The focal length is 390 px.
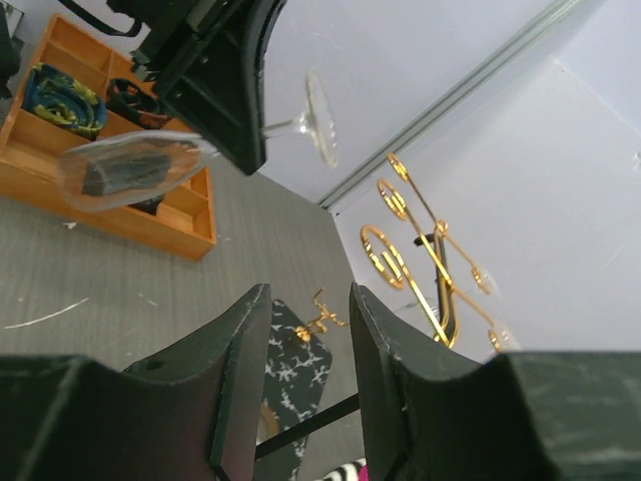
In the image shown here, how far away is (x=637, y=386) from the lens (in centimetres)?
3.2

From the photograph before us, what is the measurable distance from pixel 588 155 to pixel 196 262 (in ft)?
2.26

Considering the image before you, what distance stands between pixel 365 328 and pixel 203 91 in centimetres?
21.6

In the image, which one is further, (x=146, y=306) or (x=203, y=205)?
(x=203, y=205)

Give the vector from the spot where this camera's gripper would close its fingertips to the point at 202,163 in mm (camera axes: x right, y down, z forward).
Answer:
(-83, -79, 149)

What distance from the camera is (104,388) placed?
0.125 feet

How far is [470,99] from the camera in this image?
0.89m

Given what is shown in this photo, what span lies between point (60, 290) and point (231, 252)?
276mm

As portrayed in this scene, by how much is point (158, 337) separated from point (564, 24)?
94.4cm

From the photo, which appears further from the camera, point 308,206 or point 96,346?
point 308,206

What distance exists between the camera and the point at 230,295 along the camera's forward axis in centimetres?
57.9

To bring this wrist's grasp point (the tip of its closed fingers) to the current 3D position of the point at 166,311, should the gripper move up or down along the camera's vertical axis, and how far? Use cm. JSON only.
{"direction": "down", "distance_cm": 6.3}

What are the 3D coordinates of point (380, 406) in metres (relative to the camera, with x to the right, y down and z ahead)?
(0.013, 0.033, 0.080)

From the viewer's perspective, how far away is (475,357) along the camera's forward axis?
2.338 ft

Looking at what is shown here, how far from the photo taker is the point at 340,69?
79.0 cm

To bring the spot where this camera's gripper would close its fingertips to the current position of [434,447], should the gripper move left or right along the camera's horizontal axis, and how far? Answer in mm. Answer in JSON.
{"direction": "right", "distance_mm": 19}

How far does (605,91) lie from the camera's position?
0.70m

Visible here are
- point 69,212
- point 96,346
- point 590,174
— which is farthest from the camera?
point 590,174

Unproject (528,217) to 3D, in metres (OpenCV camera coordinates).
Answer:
(0.396, -0.050, 0.725)

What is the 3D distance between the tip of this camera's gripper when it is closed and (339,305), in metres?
0.66

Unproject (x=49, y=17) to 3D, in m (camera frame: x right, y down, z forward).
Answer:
(-0.409, -0.350, 0.600)

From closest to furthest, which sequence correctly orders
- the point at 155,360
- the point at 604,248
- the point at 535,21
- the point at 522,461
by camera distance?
the point at 522,461
the point at 155,360
the point at 604,248
the point at 535,21

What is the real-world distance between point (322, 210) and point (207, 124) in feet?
2.43

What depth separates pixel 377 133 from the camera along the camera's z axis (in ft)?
3.10

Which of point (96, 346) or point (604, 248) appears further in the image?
point (604, 248)

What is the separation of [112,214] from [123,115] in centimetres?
17.3

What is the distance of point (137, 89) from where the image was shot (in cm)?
59.5
